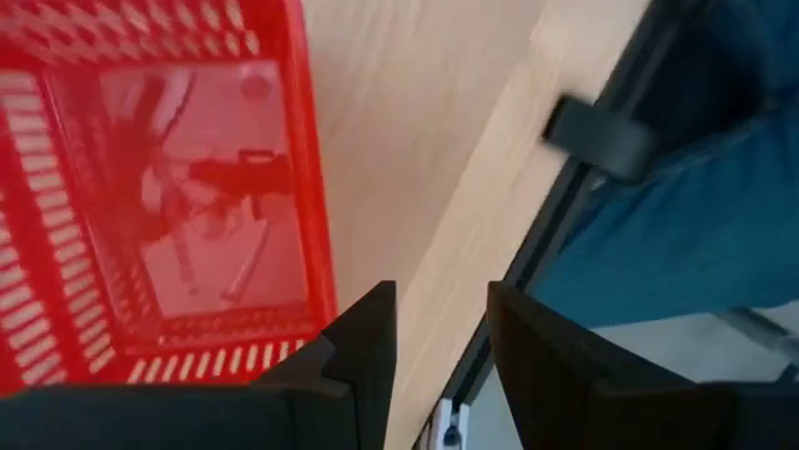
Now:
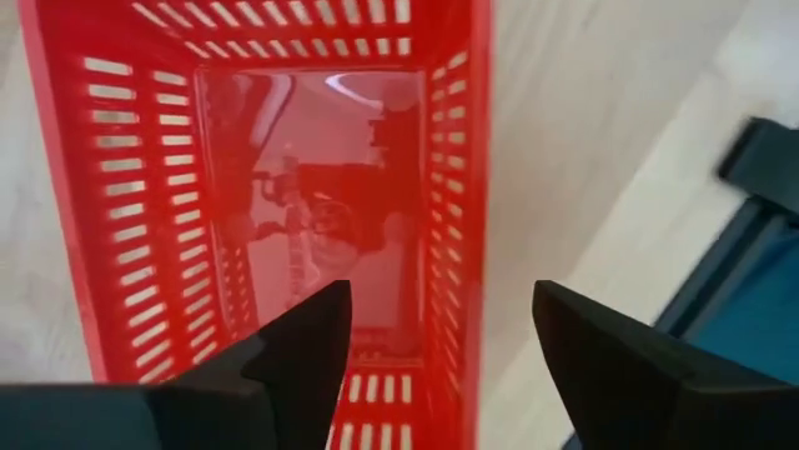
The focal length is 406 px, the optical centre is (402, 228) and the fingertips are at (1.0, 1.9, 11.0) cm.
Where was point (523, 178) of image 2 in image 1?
[383, 154]
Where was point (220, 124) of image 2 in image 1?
[85, 122]
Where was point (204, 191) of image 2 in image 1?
[73, 191]
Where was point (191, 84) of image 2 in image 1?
[42, 87]
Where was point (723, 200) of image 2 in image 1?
[551, 159]
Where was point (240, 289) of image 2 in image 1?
[134, 282]
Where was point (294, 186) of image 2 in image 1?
[170, 179]
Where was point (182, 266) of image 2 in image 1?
[59, 266]
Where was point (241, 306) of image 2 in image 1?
[138, 298]
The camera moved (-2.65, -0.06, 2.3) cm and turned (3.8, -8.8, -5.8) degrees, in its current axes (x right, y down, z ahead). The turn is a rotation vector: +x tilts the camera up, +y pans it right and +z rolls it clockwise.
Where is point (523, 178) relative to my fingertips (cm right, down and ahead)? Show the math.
Match in image 1: (383, 154)
Lens distortion: small
Corrected for the turn = (383, 154) rotated by (-3.8, 8.8, 5.8) degrees = (452, 183)
Disparity in x = 452 - 523 = -71 px
Pixels from centre = 452 - 402 = 50 px
Depth = (focal length * move right - pixels from centre * move ahead) / disparity = (406 * (-2.65) - 50 * 2.3) / (-71) = (-1075.9 - 115) / (-71) = -1190.9 / (-71) = 16.8 cm
Right of the camera = (x - centre x) * depth / focal length = (523 - 402) * 16.8 / 406 = 5.0 cm
Down from the camera = (y - centre y) * depth / focal length = (178 - 228) * 16.8 / 406 = -2.1 cm
From the fingertips = (right, down, depth) - fingertips = (5.0, -2.1, 16.8) - (1.0, 1.9, 11.0) = (4.0, -4.0, 5.8) cm
If I closed now, would that point be between the fingertips? no
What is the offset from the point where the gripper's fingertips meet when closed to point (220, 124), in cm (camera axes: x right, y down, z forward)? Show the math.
Match in image 1: (85, 122)
Lens distortion: small, but there's too little parallax to triangulate reliably
Depth ~ 13.9 cm
Right of the camera = (x - centre x) * depth / focal length = (220 - 402) * 13.9 / 406 = -6.2 cm
Down from the camera = (y - centre y) * depth / focal length = (124 - 228) * 13.9 / 406 = -3.6 cm
From the fingertips = (right, down, depth) - fingertips = (-6.2, -3.6, 13.9) - (1.0, 1.9, 11.0) = (-7.2, -5.5, 2.9) cm
If I closed now, would that point be between the fingertips? no
